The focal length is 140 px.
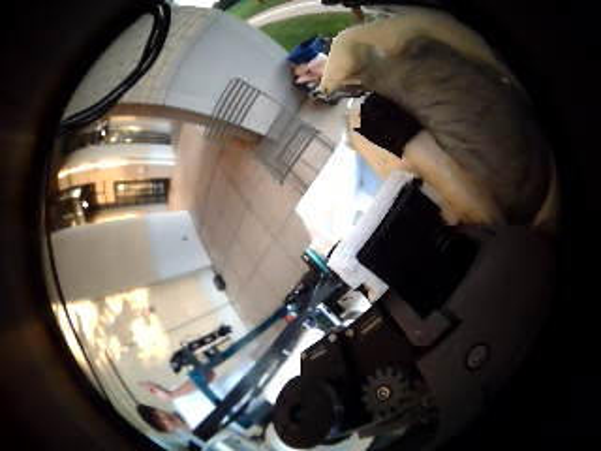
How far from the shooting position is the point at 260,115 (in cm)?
108.4

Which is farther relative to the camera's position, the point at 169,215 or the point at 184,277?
the point at 169,215

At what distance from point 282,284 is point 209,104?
6.552 ft

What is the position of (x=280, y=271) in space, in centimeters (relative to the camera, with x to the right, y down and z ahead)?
(-23.5, 61.7, 172.2)

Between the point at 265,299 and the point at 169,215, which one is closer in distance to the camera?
the point at 265,299

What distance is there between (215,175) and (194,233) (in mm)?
1834

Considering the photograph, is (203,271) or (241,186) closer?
(241,186)

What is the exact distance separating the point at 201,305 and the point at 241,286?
108.2 cm

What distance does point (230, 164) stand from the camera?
215.0cm

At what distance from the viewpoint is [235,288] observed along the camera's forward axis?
242.2 centimetres

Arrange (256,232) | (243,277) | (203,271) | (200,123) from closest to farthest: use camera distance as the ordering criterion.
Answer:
1. (200,123)
2. (256,232)
3. (243,277)
4. (203,271)

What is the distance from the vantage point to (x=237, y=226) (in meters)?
2.132

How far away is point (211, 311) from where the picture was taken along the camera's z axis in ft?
7.505

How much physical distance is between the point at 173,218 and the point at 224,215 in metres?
2.364

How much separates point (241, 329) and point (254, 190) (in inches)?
107.13

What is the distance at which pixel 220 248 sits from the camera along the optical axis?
2538mm

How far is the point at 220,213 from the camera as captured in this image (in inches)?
94.80

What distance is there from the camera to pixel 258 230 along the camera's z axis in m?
1.864

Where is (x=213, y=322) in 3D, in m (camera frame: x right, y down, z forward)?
(-1.688, 1.958, 2.143)

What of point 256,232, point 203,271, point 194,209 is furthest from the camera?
point 194,209

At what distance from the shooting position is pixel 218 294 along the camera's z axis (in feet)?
8.658

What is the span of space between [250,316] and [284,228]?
1971 mm

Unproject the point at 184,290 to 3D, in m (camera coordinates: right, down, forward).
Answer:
(-2.361, 1.407, 2.250)
